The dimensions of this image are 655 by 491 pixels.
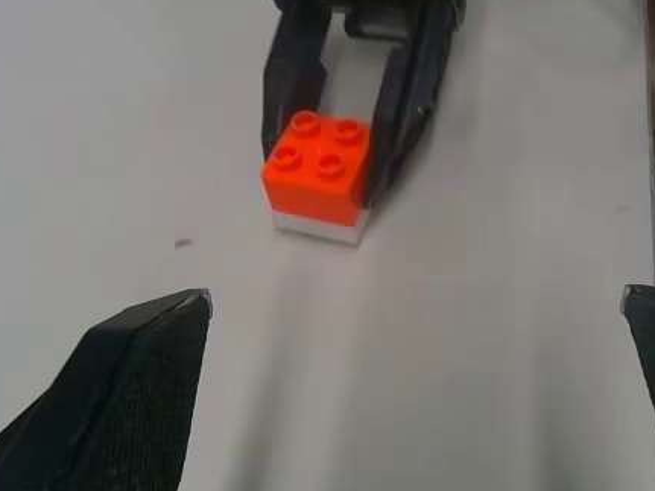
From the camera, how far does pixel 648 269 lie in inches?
7.19

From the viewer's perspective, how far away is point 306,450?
171mm

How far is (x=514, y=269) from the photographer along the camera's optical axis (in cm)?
19.2

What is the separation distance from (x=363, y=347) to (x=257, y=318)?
37 mm

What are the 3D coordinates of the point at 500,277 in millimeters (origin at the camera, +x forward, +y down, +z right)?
(191, 10, 56)

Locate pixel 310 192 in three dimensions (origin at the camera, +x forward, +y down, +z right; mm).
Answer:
(196, -17, -5)

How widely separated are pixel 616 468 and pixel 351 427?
0.237 ft

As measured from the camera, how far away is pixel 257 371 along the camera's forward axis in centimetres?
18.8

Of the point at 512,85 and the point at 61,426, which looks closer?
the point at 61,426

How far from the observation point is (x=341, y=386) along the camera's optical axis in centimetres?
18.0

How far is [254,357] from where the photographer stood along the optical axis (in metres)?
0.191

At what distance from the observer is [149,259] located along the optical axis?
0.723 ft

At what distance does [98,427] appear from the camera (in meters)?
0.065

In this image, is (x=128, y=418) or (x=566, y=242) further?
(x=566, y=242)

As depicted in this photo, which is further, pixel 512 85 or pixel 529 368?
pixel 512 85

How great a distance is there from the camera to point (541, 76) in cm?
23.9

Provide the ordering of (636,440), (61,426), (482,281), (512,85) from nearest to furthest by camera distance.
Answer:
1. (61,426)
2. (636,440)
3. (482,281)
4. (512,85)

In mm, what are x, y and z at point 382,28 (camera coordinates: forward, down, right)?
(218, -79, 20)

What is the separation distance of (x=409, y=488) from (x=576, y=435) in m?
0.048

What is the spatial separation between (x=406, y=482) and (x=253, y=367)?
0.059 metres

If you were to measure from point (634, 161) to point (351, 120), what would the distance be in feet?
0.337

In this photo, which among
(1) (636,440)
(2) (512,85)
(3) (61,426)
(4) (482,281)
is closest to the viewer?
(3) (61,426)

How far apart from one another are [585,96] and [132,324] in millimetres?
208
